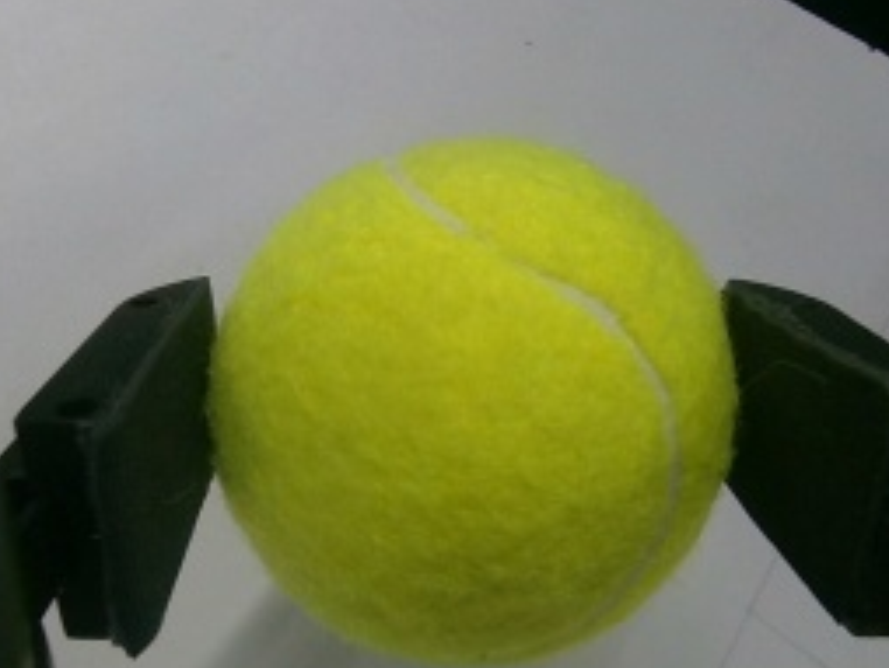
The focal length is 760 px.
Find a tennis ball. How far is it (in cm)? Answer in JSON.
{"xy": [470, 400], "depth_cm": 8.1}
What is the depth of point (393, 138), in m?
0.232
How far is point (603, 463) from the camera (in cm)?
8.3
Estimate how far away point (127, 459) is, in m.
0.078
